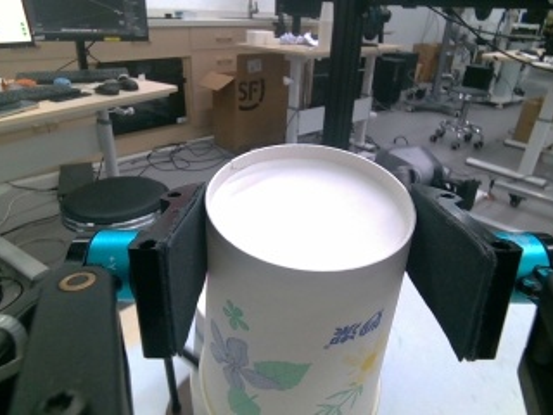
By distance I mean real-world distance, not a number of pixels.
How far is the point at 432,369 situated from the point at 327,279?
364 millimetres

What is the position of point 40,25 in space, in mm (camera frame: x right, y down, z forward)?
(-909, -702, 1424)

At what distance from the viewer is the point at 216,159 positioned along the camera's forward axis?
2559 millimetres

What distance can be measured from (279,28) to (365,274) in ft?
8.45

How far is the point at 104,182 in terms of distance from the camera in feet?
3.95

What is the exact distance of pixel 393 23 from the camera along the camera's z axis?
390.2 cm

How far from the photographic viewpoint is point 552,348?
2.64 inches

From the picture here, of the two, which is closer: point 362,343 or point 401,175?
point 362,343

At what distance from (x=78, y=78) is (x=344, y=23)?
107.2cm

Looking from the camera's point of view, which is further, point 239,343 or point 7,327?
point 239,343

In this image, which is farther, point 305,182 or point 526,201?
point 526,201

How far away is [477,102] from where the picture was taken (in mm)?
4178

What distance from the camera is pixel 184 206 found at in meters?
0.09

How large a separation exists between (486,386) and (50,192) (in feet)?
7.29

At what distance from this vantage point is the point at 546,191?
84.91 inches

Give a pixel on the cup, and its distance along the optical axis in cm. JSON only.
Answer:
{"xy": [299, 286], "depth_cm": 7.8}

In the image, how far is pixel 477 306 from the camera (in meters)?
0.07

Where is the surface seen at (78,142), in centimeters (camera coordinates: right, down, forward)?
(-91.3, -29.9, 171.4)
